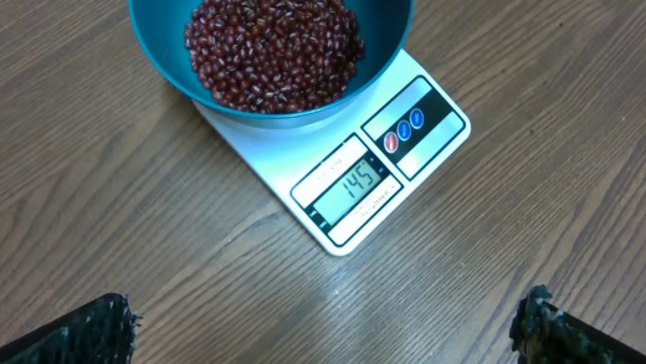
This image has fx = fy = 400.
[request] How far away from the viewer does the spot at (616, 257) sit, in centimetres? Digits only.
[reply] 31.2
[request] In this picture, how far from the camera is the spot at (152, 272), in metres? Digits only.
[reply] 0.292
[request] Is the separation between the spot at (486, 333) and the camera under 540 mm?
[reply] Yes.
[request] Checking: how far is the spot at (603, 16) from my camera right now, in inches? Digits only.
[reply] 14.3
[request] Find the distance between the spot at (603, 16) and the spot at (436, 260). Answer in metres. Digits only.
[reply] 0.280
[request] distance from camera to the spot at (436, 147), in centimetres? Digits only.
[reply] 30.8
